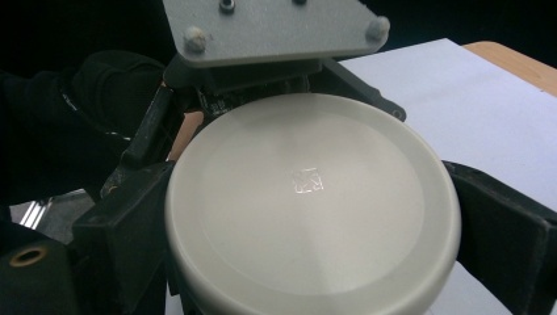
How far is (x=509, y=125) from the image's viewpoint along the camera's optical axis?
0.35 m

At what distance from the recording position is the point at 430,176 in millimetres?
80

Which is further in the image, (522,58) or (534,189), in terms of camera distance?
(522,58)

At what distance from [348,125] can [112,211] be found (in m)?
0.07

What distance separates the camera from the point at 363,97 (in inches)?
5.41

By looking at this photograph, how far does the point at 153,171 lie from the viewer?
3.23 inches

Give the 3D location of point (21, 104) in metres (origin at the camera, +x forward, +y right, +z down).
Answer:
(0.248, -0.224, -0.046)

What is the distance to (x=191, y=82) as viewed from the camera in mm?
122

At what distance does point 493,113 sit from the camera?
37.0cm

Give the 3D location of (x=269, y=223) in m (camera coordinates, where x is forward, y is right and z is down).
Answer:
(0.072, -0.002, 0.017)

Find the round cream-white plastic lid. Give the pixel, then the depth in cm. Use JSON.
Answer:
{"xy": [313, 210], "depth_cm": 7.4}

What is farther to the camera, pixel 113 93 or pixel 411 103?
pixel 411 103

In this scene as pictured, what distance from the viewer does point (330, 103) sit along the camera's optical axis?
98 millimetres

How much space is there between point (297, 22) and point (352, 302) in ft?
0.24

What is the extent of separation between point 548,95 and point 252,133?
483mm

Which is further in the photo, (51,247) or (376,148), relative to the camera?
(376,148)

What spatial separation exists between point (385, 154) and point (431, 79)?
1.409ft

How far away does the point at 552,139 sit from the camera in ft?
1.07
